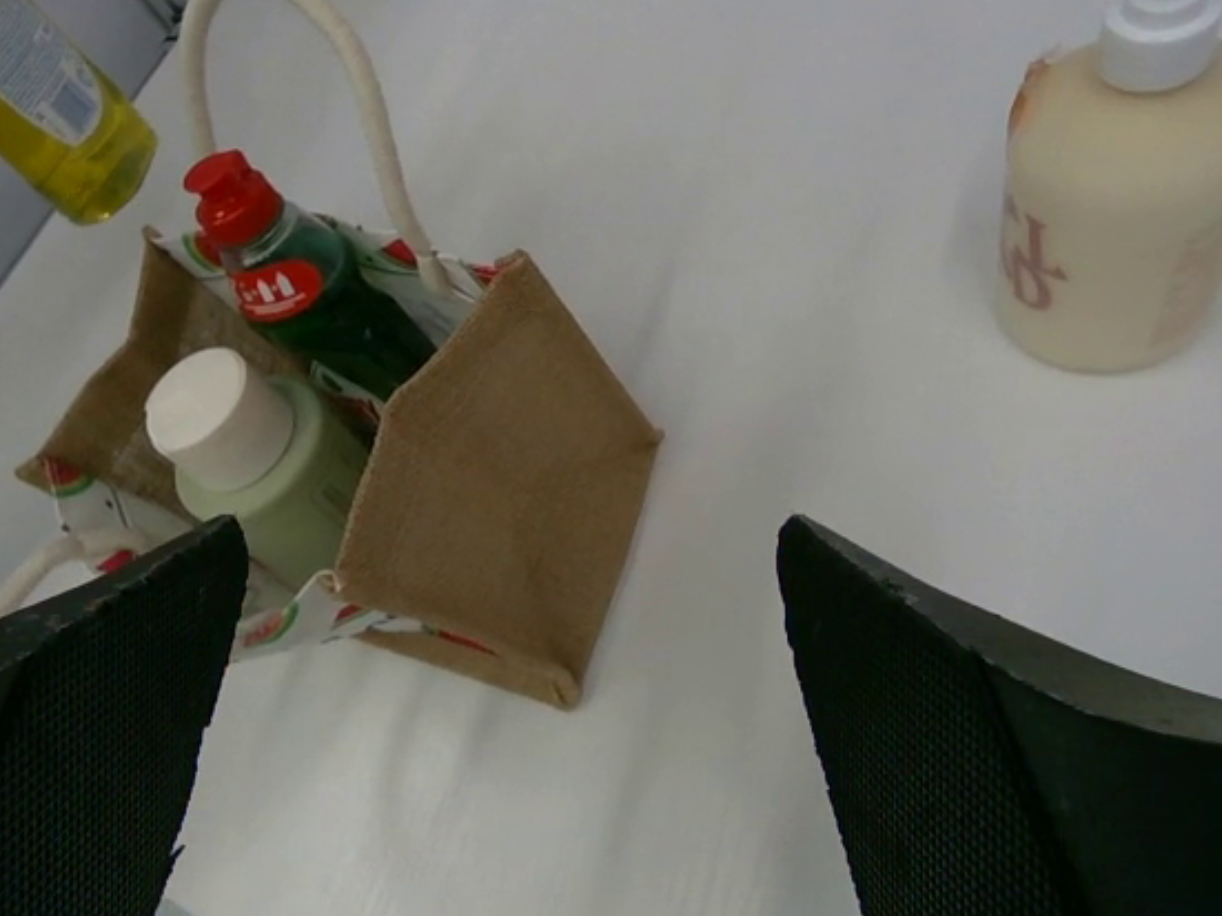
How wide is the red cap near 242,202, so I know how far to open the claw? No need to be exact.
approx. 3 cm

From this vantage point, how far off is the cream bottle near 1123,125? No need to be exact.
approx. 27 cm

